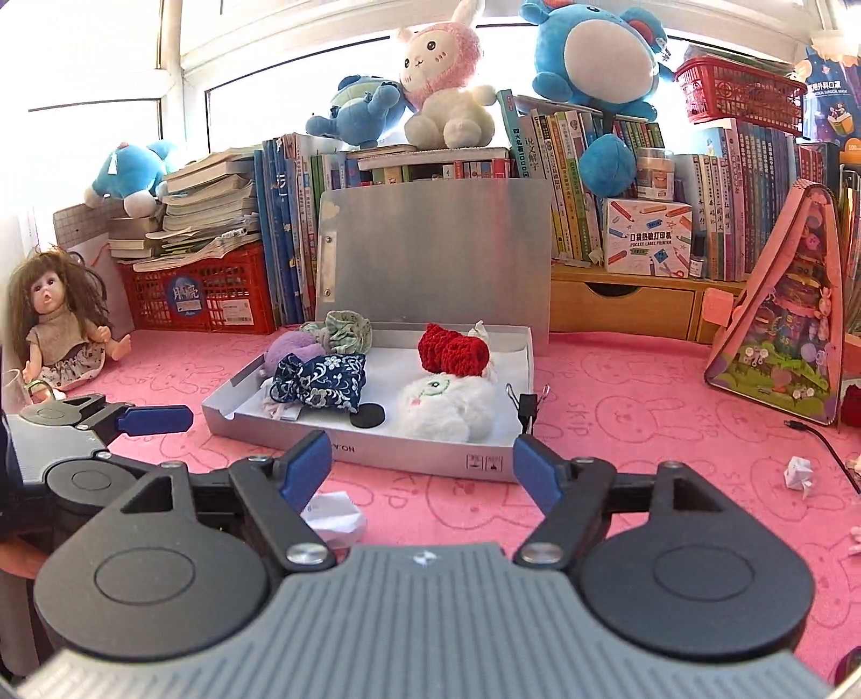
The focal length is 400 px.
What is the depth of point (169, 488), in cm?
7.5
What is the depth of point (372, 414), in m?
0.371
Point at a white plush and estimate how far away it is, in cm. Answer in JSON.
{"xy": [440, 406], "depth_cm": 32.1}
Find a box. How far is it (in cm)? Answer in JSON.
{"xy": [647, 236], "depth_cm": 44.3}
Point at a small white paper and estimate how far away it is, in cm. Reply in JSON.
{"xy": [339, 522], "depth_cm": 22.5}
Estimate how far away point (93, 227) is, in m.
0.569
